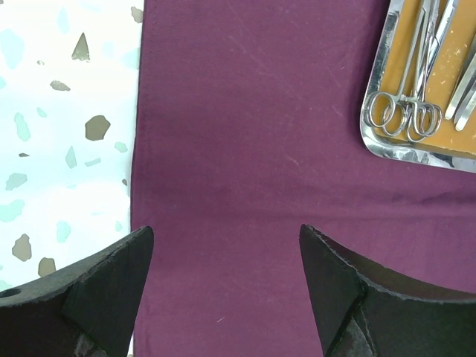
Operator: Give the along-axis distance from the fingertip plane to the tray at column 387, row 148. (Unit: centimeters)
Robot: Roughly 10.2 cm.
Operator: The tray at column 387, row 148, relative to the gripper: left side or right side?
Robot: The tray at column 387, row 148? right.
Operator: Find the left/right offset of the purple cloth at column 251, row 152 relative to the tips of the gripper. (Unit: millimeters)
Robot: For the purple cloth at column 251, row 152: 16 mm right.
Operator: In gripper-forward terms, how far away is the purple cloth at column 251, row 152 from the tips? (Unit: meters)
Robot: 0.087 m forward.
